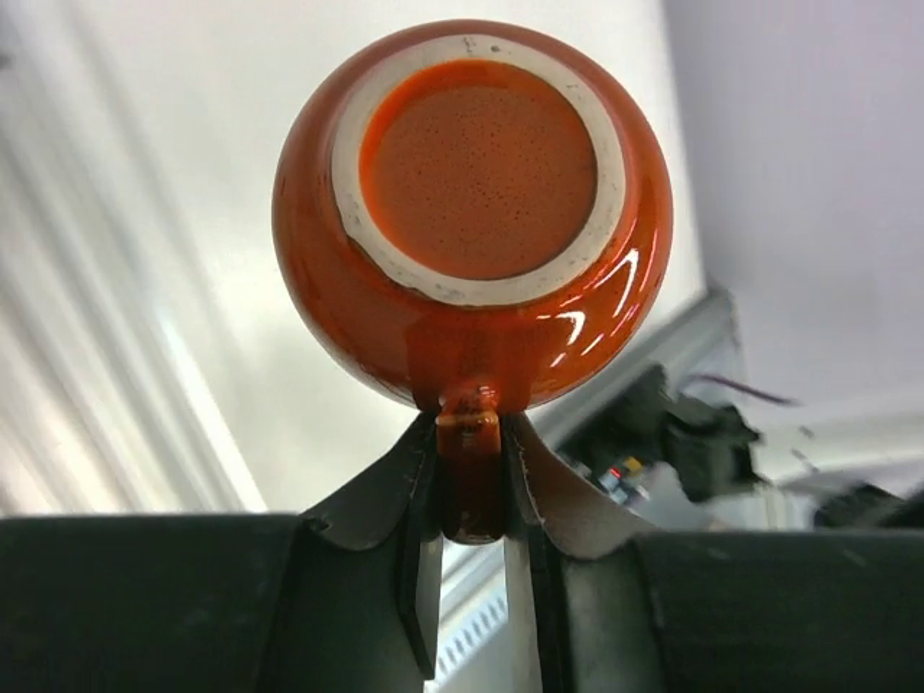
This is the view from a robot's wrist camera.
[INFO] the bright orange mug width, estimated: 0.077 m
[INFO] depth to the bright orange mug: 0.102 m
